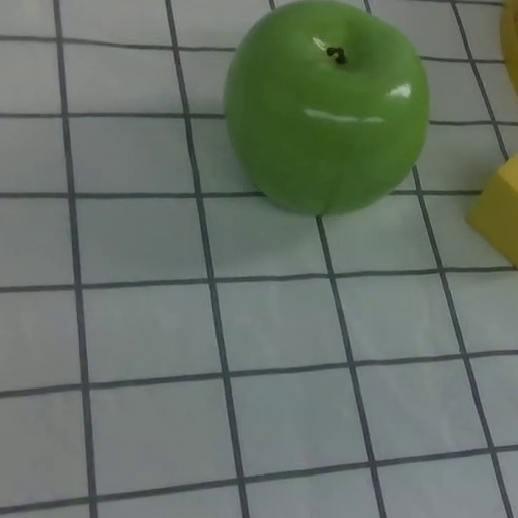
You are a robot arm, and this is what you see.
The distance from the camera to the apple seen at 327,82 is 0.320 metres.
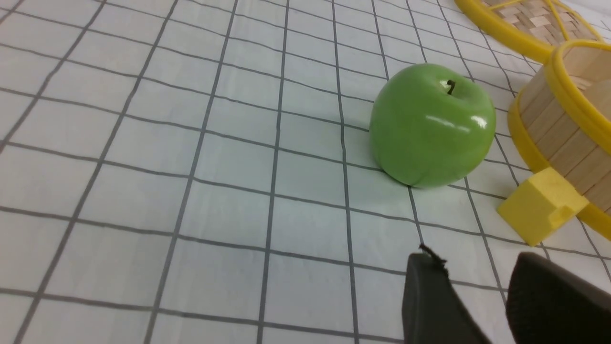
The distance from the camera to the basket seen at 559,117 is 0.336 metres.
